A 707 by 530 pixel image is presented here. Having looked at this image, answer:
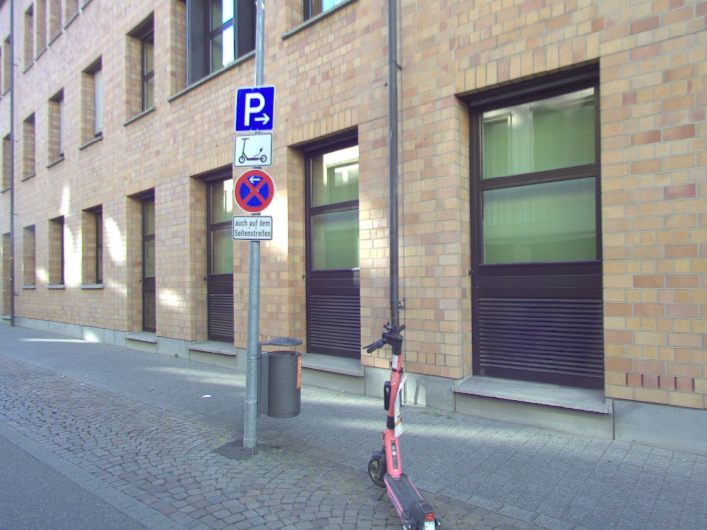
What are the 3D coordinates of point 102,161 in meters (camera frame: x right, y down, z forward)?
(-6.40, -2.55, 12.73)

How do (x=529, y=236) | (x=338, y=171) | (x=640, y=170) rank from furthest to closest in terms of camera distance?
1. (x=338, y=171)
2. (x=529, y=236)
3. (x=640, y=170)

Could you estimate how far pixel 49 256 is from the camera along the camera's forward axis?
15.8 m

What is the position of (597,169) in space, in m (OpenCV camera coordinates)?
(2.46, -0.93, 4.91)

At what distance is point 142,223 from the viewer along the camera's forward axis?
1190 cm

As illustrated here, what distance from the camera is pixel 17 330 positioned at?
17.6 meters

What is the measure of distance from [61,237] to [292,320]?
1214cm

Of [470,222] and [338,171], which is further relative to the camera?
[338,171]

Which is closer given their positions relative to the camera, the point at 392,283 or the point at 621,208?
the point at 621,208

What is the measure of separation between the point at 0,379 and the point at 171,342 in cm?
284

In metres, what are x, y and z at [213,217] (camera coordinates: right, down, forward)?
(-2.78, -0.93, 9.91)

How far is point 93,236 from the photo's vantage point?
1393 centimetres

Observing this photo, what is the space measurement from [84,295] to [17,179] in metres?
8.10

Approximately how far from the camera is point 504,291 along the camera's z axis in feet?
18.1

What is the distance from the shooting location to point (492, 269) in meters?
5.56

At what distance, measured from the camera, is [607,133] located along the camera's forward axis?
482cm

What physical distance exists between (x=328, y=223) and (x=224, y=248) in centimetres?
318

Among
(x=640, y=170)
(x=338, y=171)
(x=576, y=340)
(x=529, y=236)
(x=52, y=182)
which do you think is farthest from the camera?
(x=52, y=182)

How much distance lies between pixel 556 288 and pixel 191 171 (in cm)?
708

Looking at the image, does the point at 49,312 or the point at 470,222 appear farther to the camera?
the point at 49,312

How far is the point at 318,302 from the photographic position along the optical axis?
760 cm

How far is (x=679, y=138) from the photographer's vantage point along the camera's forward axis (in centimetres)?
419

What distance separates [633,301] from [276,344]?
16.6 feet
